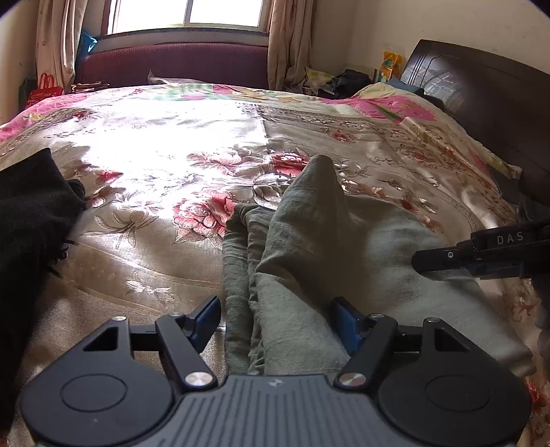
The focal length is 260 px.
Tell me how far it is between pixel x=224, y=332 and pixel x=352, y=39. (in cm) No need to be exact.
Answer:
I get 257 centimetres.
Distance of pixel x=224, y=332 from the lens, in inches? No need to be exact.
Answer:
Roughly 5 inches from the viewpoint.
